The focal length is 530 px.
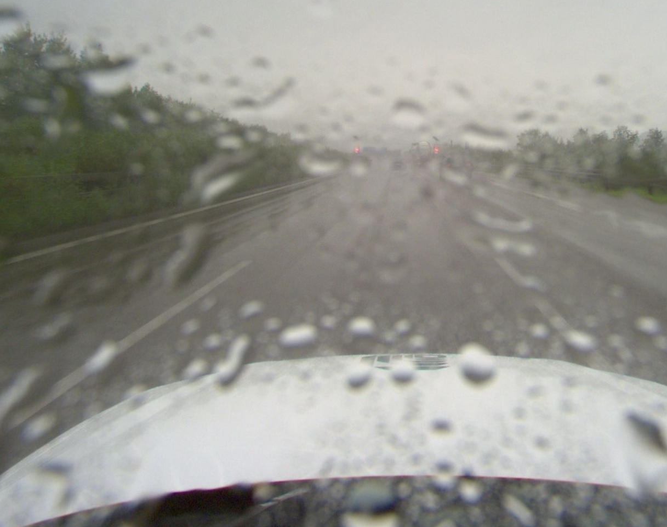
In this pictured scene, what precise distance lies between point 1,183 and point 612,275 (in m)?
10.3

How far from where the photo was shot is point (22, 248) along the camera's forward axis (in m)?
10.3

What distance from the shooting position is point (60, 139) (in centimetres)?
1543

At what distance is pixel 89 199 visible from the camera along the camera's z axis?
40.4 feet

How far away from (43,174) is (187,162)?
20.4ft

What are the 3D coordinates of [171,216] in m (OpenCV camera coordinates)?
(-4.13, -1.36, 14.48)

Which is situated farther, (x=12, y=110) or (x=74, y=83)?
(x=74, y=83)

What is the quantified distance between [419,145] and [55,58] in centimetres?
4502

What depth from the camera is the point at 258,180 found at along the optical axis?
84.9 feet

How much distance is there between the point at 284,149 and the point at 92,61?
28.0 metres

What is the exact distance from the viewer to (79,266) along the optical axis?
12.5 m

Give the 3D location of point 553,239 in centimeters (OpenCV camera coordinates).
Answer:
(391, -45, 915)

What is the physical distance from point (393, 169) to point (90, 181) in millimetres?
39052

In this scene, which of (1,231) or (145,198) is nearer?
(1,231)

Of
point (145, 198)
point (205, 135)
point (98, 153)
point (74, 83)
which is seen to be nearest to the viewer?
point (98, 153)

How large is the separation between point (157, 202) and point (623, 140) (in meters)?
28.3

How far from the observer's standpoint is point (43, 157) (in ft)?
42.2

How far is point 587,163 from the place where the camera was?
34.7m

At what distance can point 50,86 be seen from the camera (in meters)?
44.2

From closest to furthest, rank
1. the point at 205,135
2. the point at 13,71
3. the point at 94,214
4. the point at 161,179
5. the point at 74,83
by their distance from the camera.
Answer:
the point at 94,214, the point at 161,179, the point at 205,135, the point at 13,71, the point at 74,83

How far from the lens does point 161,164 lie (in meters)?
17.1

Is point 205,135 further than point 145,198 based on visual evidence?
Yes

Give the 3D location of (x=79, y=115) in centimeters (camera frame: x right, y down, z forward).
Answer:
(-2251, -1354, 4895)
